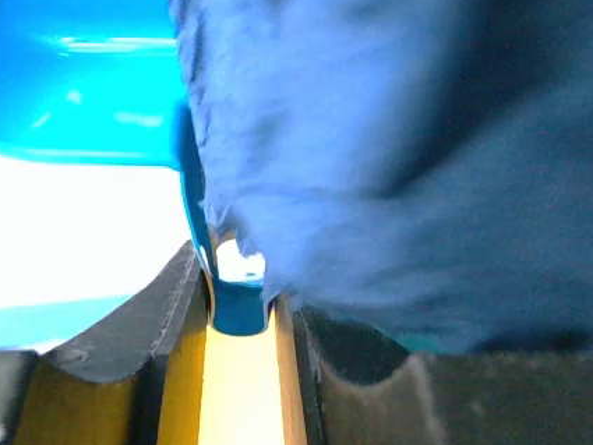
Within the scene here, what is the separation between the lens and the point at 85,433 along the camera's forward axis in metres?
0.039

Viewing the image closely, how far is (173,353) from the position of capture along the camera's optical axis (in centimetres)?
7.7

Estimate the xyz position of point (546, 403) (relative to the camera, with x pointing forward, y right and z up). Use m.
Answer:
(0.034, 0.015, -0.011)

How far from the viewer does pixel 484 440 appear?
1.27 inches

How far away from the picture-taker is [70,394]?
3.6 cm

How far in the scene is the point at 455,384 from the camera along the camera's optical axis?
3.4 centimetres

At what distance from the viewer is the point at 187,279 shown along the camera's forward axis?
0.361ft

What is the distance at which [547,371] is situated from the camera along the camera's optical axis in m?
0.035

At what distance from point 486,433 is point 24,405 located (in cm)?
2.7

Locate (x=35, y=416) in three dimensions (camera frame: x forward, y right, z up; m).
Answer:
(0.032, -0.016, -0.012)

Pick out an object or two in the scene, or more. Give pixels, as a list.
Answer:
- blurred dark blue mass (438,101)

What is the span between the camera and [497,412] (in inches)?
1.31
